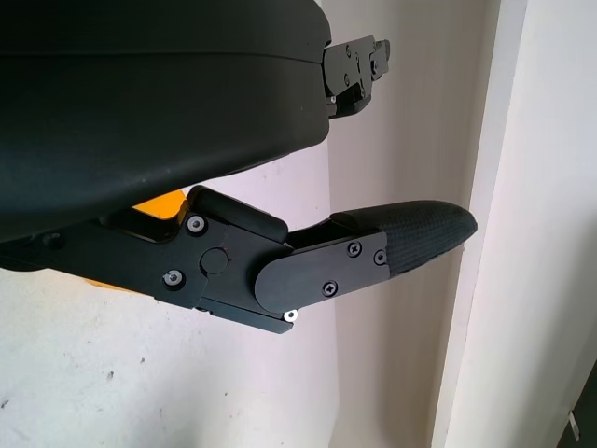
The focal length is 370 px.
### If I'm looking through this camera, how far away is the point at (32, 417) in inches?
6.2 inches

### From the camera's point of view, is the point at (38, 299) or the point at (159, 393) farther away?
the point at (159, 393)

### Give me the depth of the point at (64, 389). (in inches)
6.8 inches

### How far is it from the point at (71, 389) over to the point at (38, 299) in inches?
2.0 inches

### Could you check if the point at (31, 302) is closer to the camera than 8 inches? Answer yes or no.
yes

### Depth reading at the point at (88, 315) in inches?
7.2 inches

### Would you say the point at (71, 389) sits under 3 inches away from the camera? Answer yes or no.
no

